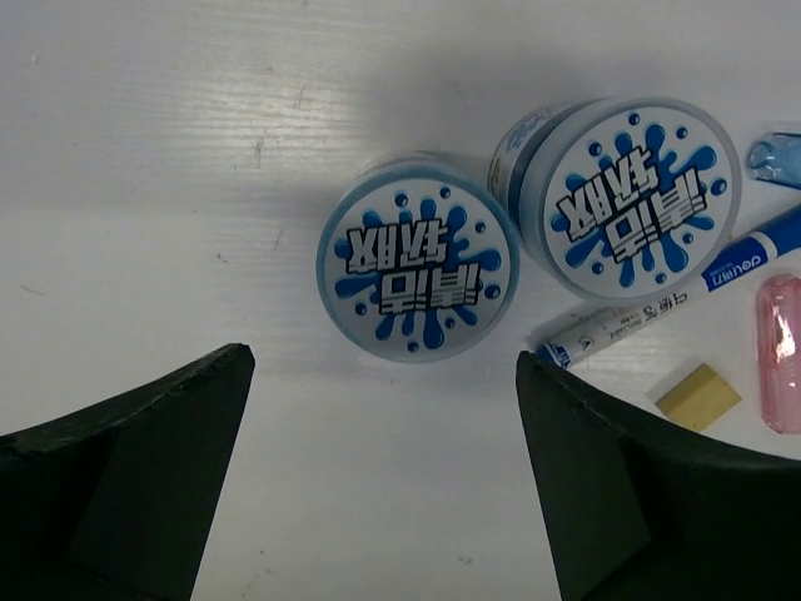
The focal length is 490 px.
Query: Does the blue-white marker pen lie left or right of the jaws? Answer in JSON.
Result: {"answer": "right"}
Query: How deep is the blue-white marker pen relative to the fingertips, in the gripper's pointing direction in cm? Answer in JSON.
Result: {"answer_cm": 7.7}
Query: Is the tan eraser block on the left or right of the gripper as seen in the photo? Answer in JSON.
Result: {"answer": "right"}
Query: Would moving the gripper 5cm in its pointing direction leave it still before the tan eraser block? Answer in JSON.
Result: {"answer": false}
